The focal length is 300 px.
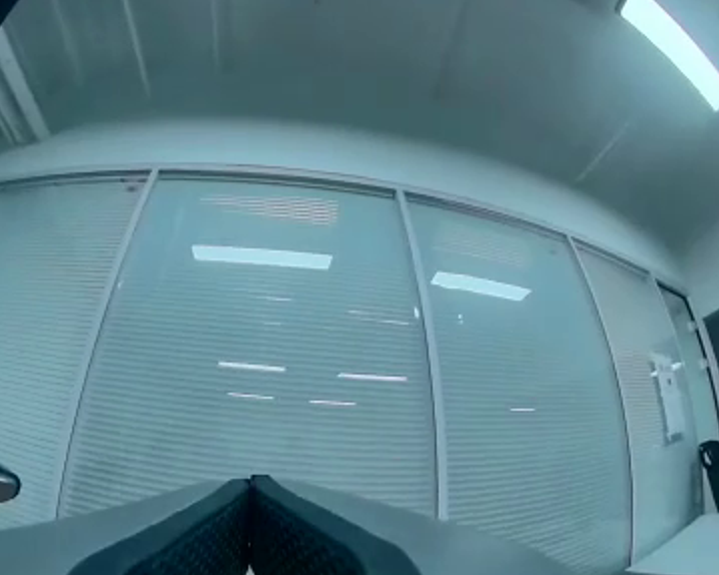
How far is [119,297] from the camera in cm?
76.9

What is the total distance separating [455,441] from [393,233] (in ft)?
2.59

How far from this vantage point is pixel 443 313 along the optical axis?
1.12 meters

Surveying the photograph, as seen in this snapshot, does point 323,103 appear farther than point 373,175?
Yes

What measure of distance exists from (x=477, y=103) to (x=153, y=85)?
2.21 meters

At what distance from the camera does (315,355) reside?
0.89 metres

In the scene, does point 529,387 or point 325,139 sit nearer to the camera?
point 529,387

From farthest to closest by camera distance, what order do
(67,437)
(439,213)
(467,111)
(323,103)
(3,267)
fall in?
(467,111), (323,103), (439,213), (3,267), (67,437)

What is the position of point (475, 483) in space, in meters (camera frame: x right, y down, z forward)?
(0.389, 0.566, 0.837)

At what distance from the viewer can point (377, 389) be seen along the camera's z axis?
89.7 cm

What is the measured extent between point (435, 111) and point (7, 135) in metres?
2.66

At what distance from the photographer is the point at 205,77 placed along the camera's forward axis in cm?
155.2

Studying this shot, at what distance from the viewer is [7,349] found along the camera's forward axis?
0.52m

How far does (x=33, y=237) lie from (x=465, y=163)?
2.19 meters

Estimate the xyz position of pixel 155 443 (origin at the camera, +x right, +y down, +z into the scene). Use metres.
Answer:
(-0.517, 0.416, 0.602)

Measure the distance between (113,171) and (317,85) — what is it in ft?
4.39

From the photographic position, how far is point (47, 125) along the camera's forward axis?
3.315 feet

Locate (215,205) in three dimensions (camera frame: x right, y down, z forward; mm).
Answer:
(-545, -343, 1093)

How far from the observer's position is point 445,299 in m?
1.16

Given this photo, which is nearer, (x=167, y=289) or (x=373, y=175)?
(x=167, y=289)

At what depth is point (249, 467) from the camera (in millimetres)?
666

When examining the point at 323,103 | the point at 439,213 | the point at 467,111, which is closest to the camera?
the point at 439,213

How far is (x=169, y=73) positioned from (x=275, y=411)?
209.8 cm
